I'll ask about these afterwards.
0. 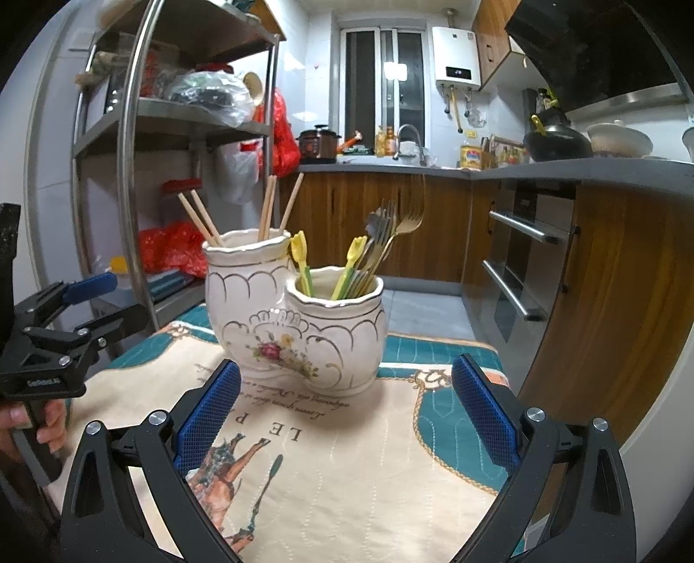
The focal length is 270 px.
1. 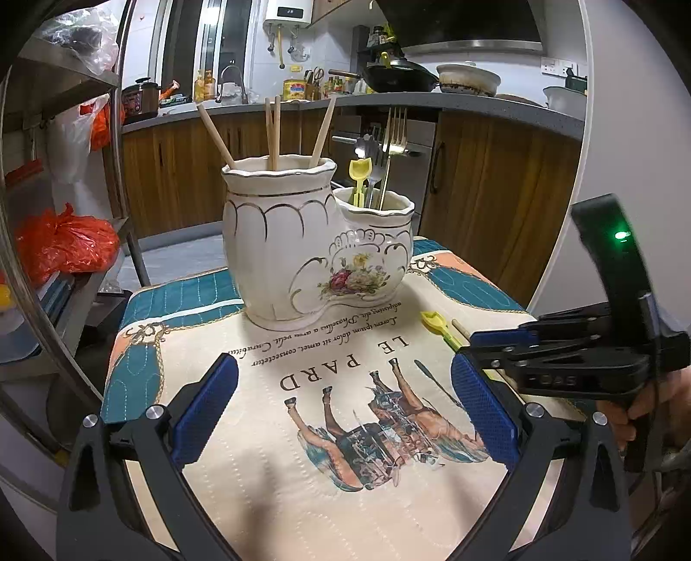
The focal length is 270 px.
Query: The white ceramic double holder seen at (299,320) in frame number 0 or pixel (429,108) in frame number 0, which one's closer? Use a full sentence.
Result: Of pixel (429,108) in frame number 0 and the white ceramic double holder seen at (299,320) in frame number 0, the camera is closer to the white ceramic double holder seen at (299,320) in frame number 0.
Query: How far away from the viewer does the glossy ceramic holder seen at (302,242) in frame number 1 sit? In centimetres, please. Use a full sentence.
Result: The glossy ceramic holder seen at (302,242) in frame number 1 sits 17.3 centimeters from the camera.
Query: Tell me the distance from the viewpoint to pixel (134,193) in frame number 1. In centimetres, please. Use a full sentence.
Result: The scene depth at pixel (134,193) in frame number 1 is 109.0 centimeters.
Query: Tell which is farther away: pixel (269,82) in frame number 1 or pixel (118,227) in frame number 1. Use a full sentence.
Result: Ranking pixel (269,82) in frame number 1 and pixel (118,227) in frame number 1 by depth, the farther comes out as pixel (269,82) in frame number 1.
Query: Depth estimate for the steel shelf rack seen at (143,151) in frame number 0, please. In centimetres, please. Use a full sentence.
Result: Relative to the camera, the steel shelf rack seen at (143,151) in frame number 0 sits at a depth of 60.1 centimeters.
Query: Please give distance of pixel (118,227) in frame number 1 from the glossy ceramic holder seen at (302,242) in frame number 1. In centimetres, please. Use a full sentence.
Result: distance from pixel (118,227) in frame number 1 to the glossy ceramic holder seen at (302,242) in frame number 1 is roughly 67.0 centimeters
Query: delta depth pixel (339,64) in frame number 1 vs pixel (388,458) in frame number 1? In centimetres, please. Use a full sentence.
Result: Seen from the camera, pixel (339,64) in frame number 1 lies further off than pixel (388,458) in frame number 1 by about 132.4 centimeters.
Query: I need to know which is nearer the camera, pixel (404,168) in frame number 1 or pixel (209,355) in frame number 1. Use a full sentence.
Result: Of pixel (404,168) in frame number 1 and pixel (209,355) in frame number 1, nearest the camera position is pixel (209,355) in frame number 1.
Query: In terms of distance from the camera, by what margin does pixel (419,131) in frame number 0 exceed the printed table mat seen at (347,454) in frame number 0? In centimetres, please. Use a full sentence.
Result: The depth of pixel (419,131) in frame number 0 minus the depth of the printed table mat seen at (347,454) in frame number 0 comes out to 169.7 centimeters.
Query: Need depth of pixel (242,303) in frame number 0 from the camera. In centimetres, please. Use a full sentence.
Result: Pixel (242,303) in frame number 0 appears at a camera distance of 20.5 centimeters.
